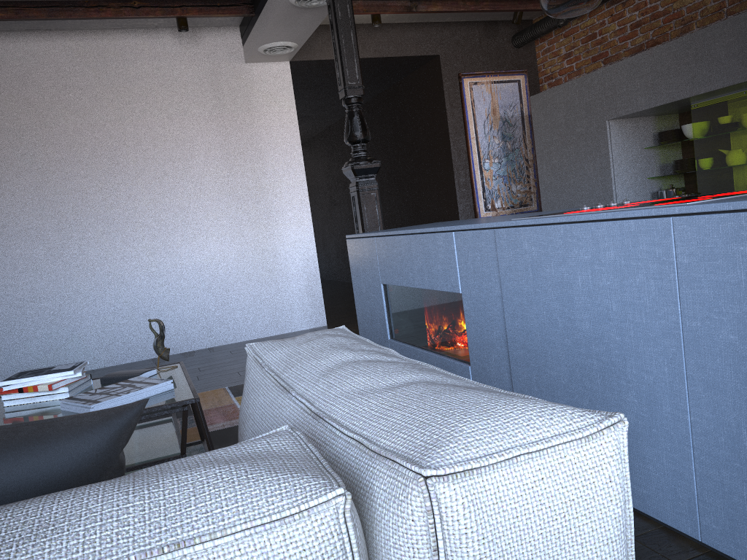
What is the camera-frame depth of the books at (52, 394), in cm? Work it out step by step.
Opposite edges: (4, 402), (91, 383)
True span parallel to the image plane: about 34.2 cm
Span in the image = sqrt((91 - 4)^2 + (402 - 383)^2) = 89 px
Focal length: about 650 px
Distance from the camera = focal length * true span / span in the image = 650 * 34.2 / 89 = 249.8 cm
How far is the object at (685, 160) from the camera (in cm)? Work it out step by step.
Opposite edges: (673, 161), (695, 160)
True span parallel to the image plane: about 16.1 cm
Span in the image = sqrt((695 - 673)^2 + (161 - 160)^2) = 22 px
Distance from the camera = focal length * true span / span in the image = 650 * 16.1 / 22 = 475.7 cm
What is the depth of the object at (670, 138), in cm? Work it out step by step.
Opposite edges: (658, 138), (684, 136)
True span parallel to the image plane: about 20.3 cm
Span in the image = sqrt((684 - 658)^2 + (138 - 136)^2) = 26 px
Distance from the camera = focal length * true span / span in the image = 650 * 20.3 / 26 = 507.5 cm
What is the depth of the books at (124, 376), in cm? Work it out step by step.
Opposite edges: (100, 380), (156, 370)
True span parallel to the image plane: about 23.0 cm
Span in the image = sqrt((156 - 100)^2 + (380 - 370)^2) = 57 px
Distance from the camera = focal length * true span / span in the image = 650 * 23.0 / 57 = 262.3 cm
